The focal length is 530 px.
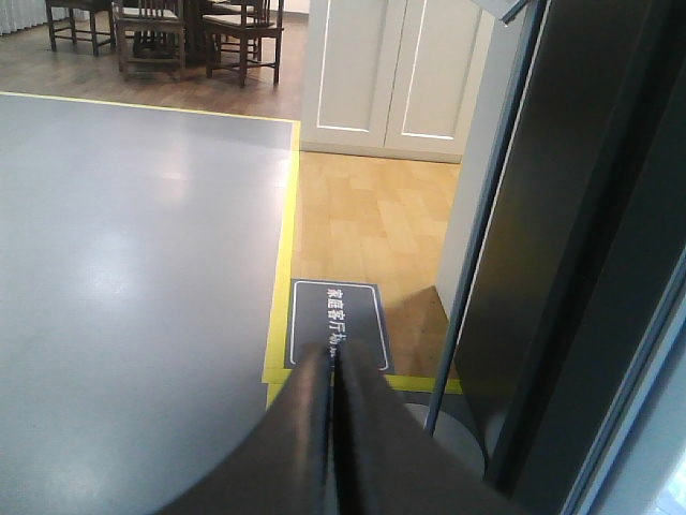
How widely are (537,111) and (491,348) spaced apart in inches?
21.08

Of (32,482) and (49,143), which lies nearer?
(32,482)

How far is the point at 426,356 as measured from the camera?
155.1 cm

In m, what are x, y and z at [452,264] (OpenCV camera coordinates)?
(0.404, 0.099, 1.766)

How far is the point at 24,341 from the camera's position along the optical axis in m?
1.467

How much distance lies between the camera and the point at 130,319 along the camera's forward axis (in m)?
1.587

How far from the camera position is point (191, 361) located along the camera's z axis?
1.449 meters

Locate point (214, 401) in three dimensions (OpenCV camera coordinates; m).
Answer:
(-0.292, 0.419, 1.332)

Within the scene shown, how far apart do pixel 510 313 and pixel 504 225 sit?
0.662 feet

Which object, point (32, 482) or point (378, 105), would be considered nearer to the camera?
point (32, 482)

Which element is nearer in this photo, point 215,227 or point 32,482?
point 32,482

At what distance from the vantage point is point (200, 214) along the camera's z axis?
2217mm

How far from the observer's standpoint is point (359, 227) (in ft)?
7.294

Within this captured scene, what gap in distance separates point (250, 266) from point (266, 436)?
183.5cm

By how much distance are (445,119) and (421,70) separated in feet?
1.064

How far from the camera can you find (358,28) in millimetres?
2861

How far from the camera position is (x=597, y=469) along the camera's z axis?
1.236 feet

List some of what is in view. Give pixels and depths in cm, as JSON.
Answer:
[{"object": "dark floor sign", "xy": [337, 322], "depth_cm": 165.0}]
